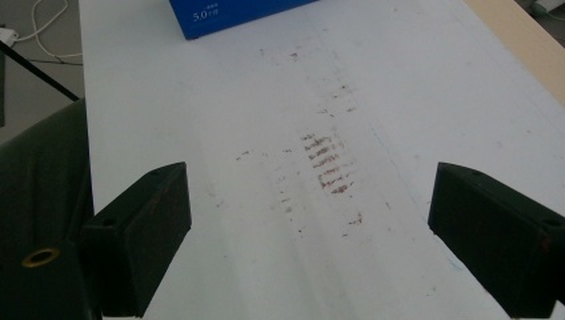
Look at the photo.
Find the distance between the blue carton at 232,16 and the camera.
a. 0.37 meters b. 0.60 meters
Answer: a.
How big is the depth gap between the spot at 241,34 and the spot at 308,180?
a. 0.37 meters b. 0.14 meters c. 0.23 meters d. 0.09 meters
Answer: d.
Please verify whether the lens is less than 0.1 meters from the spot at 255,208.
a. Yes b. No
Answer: b.
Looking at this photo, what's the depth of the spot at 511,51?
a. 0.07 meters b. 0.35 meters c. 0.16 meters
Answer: b.
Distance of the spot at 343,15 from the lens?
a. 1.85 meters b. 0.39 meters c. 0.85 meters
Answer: b.
